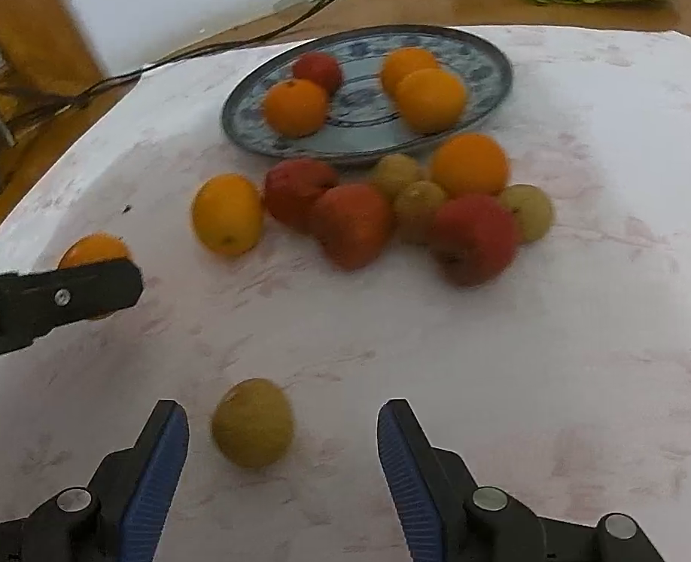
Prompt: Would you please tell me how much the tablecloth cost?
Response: Sorry, I can't tell.

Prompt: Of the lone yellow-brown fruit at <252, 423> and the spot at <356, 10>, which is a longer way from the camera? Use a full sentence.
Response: Between the lone yellow-brown fruit at <252, 423> and the spot at <356, 10>, the more distant from the lens is the spot at <356, 10>.

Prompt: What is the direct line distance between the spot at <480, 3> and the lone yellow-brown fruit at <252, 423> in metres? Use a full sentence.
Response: In the real scene, the spot at <480, 3> and the lone yellow-brown fruit at <252, 423> are separated by 0.434 m, point to point.

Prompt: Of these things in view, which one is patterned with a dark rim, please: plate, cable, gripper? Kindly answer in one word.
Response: Plate

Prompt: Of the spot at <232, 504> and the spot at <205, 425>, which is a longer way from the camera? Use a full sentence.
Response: Comparing the spot at <205, 425> and the spot at <232, 504>, the more distant object is the spot at <205, 425>.

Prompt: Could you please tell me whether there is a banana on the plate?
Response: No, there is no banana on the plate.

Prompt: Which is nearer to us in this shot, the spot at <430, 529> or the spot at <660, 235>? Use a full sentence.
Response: Between the spot at <430, 529> and the spot at <660, 235>, the one closer to the camera is the spot at <430, 529>.

